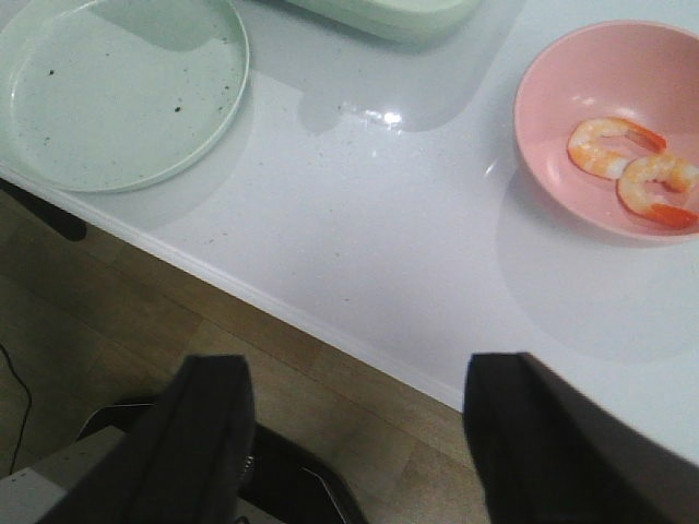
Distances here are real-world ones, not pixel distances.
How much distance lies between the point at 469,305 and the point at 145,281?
1014mm

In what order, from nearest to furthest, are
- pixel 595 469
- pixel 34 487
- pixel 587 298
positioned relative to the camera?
pixel 595 469 < pixel 587 298 < pixel 34 487

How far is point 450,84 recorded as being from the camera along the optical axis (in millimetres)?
371

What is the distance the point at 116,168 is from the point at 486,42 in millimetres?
267

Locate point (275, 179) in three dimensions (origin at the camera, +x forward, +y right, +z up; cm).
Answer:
(35.3, -4.6, 4.6)

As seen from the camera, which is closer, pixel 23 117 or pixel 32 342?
pixel 23 117

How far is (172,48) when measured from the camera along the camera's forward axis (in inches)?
15.27

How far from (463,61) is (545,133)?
0.085 metres

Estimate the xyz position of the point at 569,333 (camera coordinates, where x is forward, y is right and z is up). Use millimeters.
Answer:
(310, 128, -48)

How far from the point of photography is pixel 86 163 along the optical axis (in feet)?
1.180

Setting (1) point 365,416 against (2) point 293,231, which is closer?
(2) point 293,231

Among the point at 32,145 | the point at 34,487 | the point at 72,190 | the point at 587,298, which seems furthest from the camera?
the point at 34,487

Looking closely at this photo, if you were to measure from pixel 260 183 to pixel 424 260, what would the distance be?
0.386ft

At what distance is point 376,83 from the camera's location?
37.4cm

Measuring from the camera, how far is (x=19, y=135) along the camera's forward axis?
0.370 meters

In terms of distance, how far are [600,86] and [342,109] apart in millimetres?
162

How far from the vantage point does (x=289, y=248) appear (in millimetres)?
337

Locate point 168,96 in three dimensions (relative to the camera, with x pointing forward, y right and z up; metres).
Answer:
(0.374, -0.123, 0.106)

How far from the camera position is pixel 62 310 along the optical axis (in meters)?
1.192

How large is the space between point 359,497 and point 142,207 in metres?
0.828

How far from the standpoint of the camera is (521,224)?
335mm

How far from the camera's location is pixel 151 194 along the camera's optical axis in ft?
1.164
